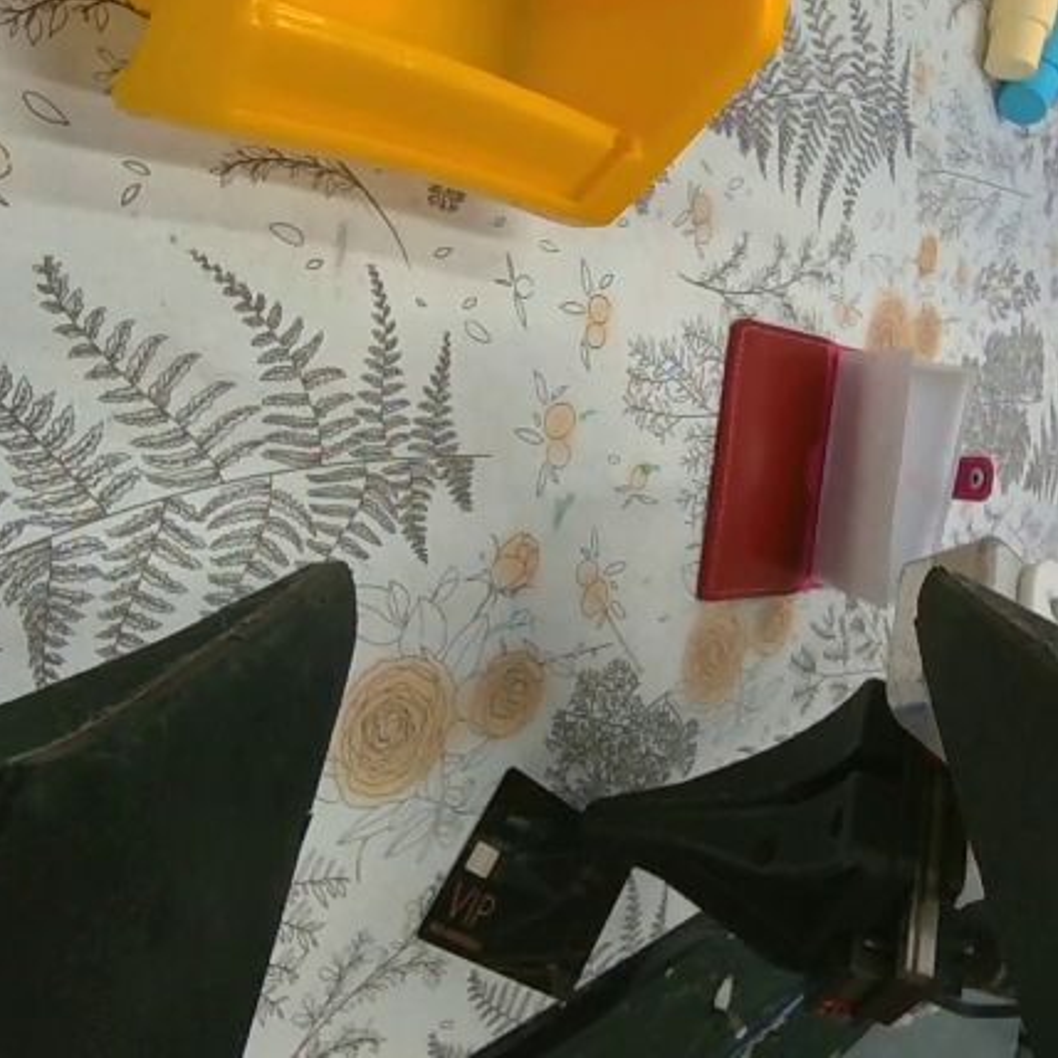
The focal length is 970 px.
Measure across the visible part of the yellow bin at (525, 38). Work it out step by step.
Real size: about 12.8 cm
Edges: (139, 46), (777, 46)
Apparent size = 777 - 139 = 638 px
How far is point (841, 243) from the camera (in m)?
0.404
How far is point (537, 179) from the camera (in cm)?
22.6
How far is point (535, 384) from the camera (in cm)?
28.0
